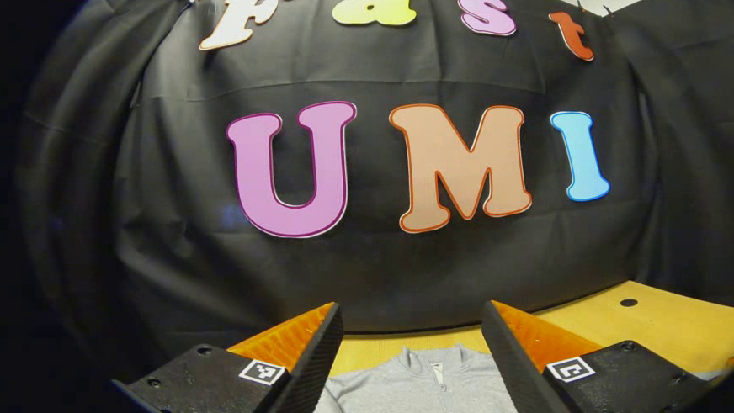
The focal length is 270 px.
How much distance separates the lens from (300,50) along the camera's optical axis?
1.834 ft

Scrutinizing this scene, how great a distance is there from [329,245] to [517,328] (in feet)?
1.63

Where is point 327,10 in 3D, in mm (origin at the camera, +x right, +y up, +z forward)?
(-144, 611, 560)

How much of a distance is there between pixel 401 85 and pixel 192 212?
60.8cm

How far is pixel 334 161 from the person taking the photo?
538 millimetres

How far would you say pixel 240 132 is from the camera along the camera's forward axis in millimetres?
556

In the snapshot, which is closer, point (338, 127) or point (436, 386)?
point (436, 386)

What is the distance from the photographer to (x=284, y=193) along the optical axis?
56.9 cm

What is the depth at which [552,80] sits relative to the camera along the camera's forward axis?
1.664ft

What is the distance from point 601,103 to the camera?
0.47 m

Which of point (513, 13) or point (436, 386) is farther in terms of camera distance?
point (513, 13)

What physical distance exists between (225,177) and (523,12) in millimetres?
999

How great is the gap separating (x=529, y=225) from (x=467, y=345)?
34.4 centimetres

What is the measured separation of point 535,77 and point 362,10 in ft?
1.70

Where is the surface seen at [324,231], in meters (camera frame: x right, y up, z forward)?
(-0.092, -0.062, 0.570)

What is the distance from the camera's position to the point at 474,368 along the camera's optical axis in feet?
1.22

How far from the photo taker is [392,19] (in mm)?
550

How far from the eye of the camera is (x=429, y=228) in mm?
561

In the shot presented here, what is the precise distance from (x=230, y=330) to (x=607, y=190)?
1076 mm

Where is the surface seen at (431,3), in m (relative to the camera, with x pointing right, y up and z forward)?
(0.151, 0.645, 0.536)

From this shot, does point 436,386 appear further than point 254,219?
No
